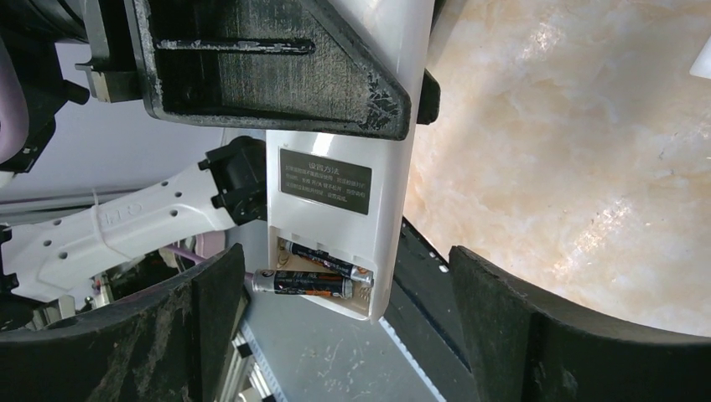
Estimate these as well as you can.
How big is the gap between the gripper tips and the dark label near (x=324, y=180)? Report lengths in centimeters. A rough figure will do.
Approximately 4 centimeters.
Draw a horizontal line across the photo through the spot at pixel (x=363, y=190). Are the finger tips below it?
Yes.
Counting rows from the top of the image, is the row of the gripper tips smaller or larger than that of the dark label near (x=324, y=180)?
Larger.
